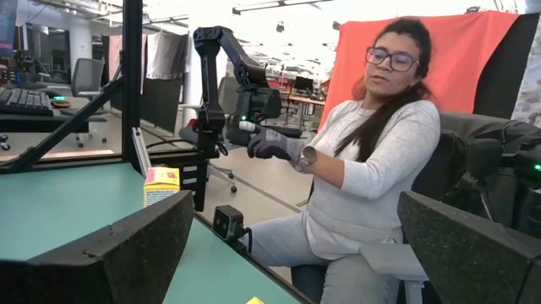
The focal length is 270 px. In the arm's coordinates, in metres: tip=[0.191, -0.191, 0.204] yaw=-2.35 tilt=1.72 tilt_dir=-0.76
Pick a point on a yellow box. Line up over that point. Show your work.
Yellow box: at (162, 181)
Spot straight below the gripper: below the image
Error right in the image ≈ -0.141 m
Error up in the image ≈ 0.236 m
Image right, in the arm's axes = (cos(yaw), sin(yaw)) = (cos(-2.35), sin(-2.35)) = (-0.703, -0.711)
Image up, in the arm's axes = (-sin(yaw), cos(yaw)) = (0.711, -0.703)
Move = error right · image right + error up · image up = -0.141 · (-0.703, -0.711) + 0.236 · (0.711, -0.703) = (0.267, -0.066) m
Goal = tip + move = (0.191, -0.191) + (0.267, -0.066) = (0.458, -0.257) m
Length of the move = √(0.267² + (-0.066)²) = 0.275 m
Lined up already (within 0.02 m)? 0.275 ≥ 0.02, so no
